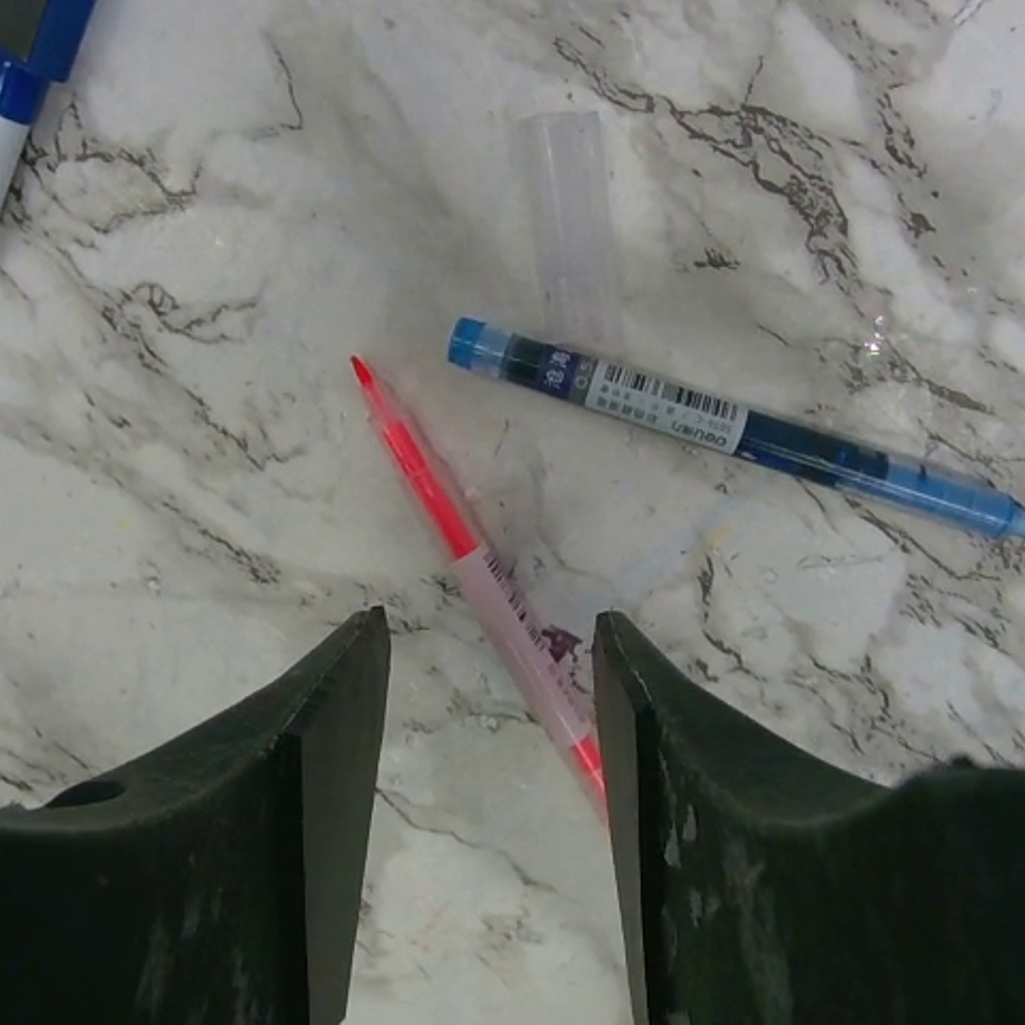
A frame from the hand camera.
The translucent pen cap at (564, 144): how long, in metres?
It comes to about 0.042 metres.
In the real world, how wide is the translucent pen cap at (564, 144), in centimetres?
Looks like 1.5 centimetres.
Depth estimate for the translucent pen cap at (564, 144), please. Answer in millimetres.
Looks like 154 millimetres.
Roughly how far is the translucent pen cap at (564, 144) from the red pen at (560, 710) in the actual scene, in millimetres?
Straight line: 113 millimetres.
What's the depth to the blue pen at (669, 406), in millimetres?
I'd estimate 156 millimetres.
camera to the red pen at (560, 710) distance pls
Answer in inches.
I'd say 7.1 inches.
